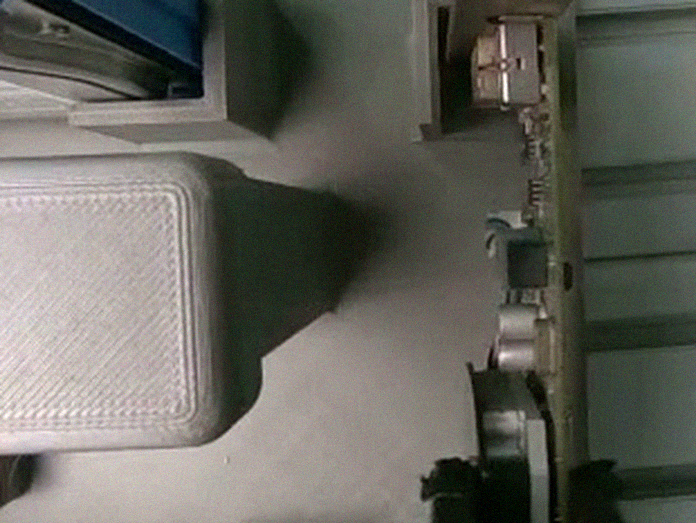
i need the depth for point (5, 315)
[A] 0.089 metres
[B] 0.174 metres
[A]
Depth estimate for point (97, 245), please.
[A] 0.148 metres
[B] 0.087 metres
[B]
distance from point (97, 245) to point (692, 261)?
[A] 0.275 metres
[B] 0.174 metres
[B]
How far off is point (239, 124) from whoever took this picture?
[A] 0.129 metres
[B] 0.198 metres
[B]
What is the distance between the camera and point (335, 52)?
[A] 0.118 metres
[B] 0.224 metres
[B]
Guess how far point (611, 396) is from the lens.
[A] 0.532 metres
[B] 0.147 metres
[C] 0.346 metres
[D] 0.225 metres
[D]
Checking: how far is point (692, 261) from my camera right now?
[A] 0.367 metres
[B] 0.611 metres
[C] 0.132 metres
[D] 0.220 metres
[D]
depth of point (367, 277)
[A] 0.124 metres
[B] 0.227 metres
[B]
